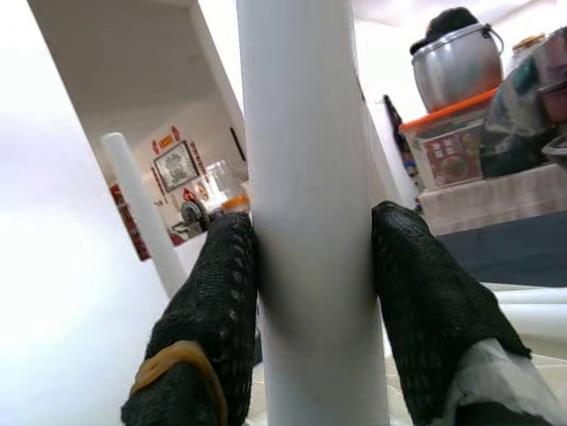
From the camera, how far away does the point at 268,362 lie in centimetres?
9.2

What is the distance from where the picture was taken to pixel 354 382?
0.278 feet

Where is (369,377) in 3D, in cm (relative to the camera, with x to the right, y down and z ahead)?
(2.1, 4.1, 8.7)

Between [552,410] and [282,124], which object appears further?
[282,124]

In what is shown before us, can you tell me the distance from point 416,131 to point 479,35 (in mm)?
298

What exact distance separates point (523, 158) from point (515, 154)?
0.77 inches

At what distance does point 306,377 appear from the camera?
8.6cm

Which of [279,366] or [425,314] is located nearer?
[425,314]

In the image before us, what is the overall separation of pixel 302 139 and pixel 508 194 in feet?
3.258

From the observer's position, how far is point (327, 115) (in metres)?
0.082

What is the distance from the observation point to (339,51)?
0.275ft

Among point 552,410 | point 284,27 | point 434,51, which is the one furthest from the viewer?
point 434,51

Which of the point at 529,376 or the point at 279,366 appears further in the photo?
the point at 279,366

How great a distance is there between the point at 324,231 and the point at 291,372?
0.036 metres

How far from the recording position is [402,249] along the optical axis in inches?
2.88

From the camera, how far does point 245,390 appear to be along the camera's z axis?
0.213 ft

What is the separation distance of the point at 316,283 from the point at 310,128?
3.6 cm

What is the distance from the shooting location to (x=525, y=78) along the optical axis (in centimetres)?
84.2

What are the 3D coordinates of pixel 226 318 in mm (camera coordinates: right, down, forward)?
(-9, 18, 60)

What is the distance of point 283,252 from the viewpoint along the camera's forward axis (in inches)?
3.35

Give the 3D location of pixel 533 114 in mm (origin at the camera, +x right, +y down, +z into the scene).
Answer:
(601, -227, 845)

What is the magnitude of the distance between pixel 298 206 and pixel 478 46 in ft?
3.696

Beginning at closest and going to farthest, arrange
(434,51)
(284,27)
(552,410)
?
1. (552,410)
2. (284,27)
3. (434,51)
